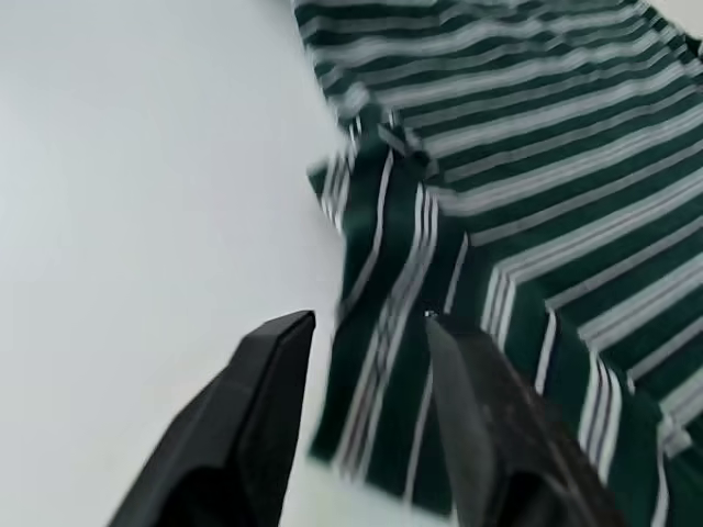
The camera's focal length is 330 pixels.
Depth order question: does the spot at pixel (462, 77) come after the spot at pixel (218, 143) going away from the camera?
Yes
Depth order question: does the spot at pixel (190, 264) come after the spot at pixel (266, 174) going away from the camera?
No
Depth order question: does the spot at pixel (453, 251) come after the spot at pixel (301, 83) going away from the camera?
No
